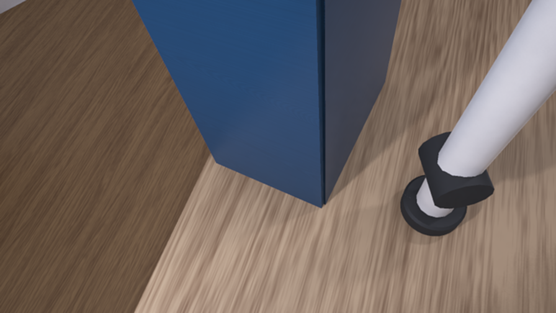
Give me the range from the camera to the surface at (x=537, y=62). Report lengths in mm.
About 301 millimetres.
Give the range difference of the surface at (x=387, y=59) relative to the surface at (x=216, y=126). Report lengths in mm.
About 117 millimetres.
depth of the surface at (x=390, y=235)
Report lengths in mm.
About 608 millimetres.
